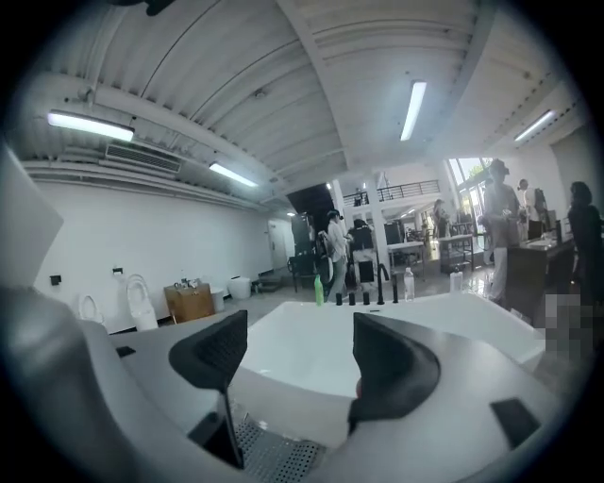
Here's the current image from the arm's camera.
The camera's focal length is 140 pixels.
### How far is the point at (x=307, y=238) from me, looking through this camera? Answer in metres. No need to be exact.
3.72 metres

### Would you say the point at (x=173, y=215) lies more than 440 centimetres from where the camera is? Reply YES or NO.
NO

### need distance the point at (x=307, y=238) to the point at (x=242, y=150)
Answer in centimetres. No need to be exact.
249 centimetres

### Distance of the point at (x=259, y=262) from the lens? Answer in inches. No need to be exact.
175 inches

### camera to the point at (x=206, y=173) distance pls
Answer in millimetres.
2403 millimetres

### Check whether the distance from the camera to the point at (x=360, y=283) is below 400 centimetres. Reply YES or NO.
YES

